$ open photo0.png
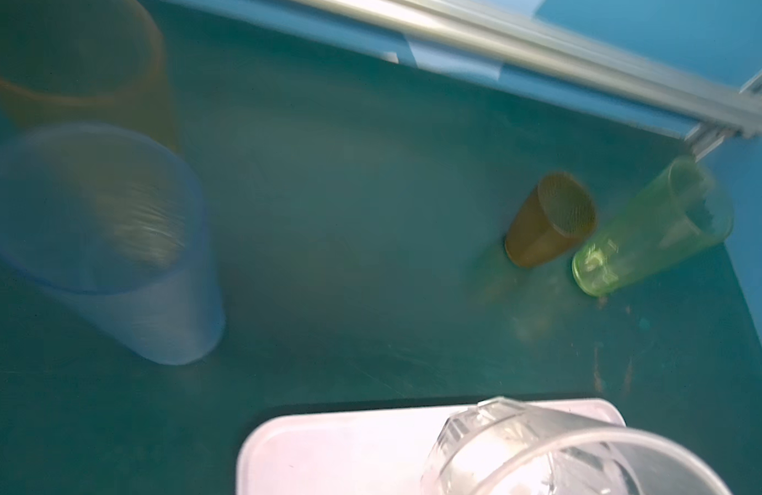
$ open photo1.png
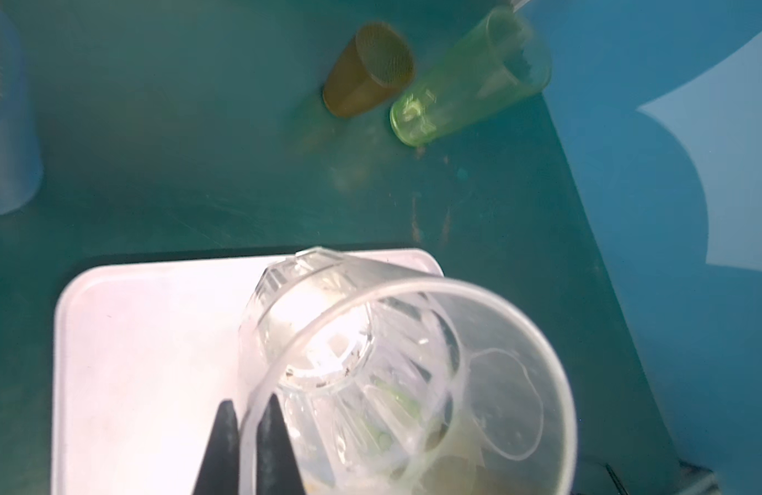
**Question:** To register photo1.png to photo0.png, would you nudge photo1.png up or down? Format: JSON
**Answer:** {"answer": "down"}

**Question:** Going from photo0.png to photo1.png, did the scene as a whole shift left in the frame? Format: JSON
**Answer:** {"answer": "yes"}

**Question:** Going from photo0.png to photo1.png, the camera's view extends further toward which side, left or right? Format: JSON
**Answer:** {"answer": "right"}

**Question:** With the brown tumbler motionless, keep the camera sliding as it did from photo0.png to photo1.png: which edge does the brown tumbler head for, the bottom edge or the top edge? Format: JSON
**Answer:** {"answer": "the top edge"}

